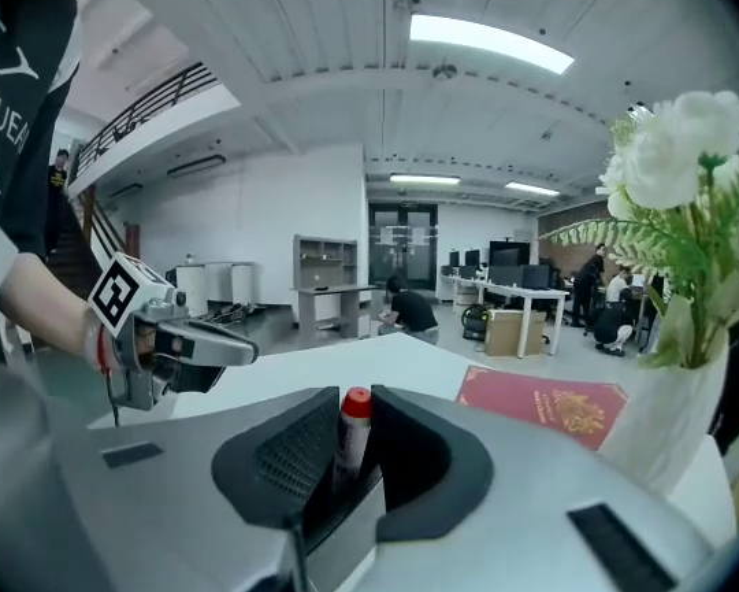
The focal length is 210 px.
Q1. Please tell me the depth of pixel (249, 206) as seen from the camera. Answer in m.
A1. Roughly 2.81 meters

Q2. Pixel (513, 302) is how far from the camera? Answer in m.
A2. Roughly 2.94 meters

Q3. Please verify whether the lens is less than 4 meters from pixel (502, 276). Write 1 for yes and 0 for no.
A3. 1

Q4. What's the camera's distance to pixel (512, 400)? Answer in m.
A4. Roughly 0.25 meters

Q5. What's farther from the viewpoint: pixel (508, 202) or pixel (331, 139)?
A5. Pixel (508, 202)

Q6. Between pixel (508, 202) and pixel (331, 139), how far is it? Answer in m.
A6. Roughly 4.36 meters

